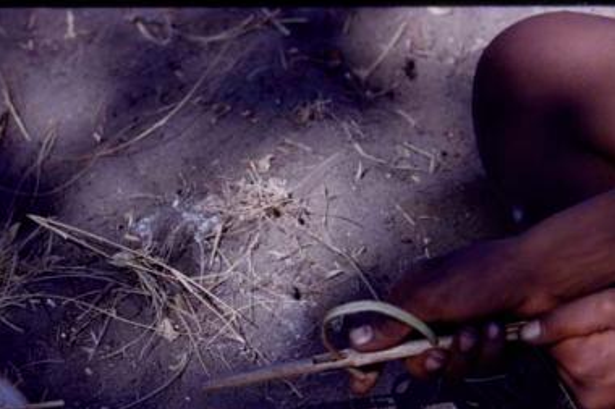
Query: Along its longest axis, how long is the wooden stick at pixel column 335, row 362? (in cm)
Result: 21.0 centimeters
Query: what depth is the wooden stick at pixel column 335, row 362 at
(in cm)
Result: 78.4 centimeters
